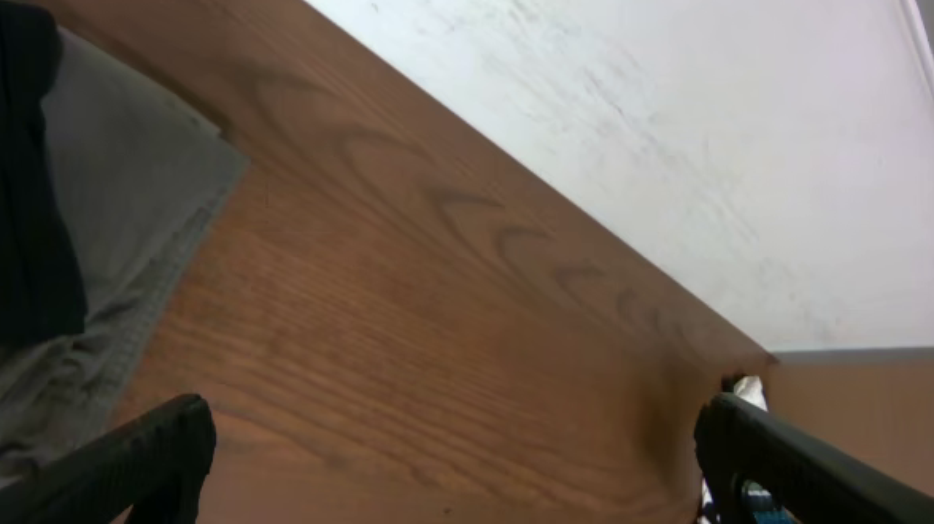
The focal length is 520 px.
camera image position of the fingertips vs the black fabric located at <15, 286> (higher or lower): lower
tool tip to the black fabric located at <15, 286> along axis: 124 mm
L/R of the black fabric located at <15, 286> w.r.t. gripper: left
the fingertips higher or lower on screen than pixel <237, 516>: higher
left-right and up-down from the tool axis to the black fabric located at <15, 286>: 197 mm to the left / 47 mm down
